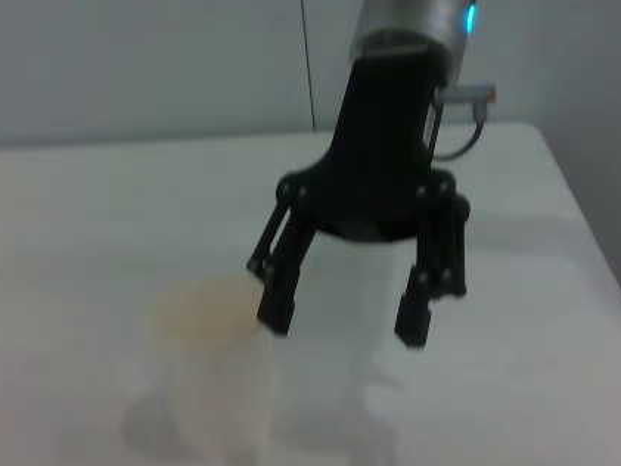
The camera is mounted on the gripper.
Operator: What distance is point [130, 275] from the camera at (m)?
Robot: 0.66 meters
Operator: How much further from the camera does point [311, 47] appear to be than point [127, 413] (m)?
Robot: 0.33 meters
Operator: camera to point [491, 401] longer than camera to point [196, 55]? Write 1 for yes and 0 for no.
Robot: 0
Operator: Please determine how far apart point [491, 401] and point [127, 413] are. Answer in m.
Robot: 0.21 meters
Operator: Please tell me the depth of point [177, 168] as seen from the camera. Answer in m.
Robot: 0.83 meters
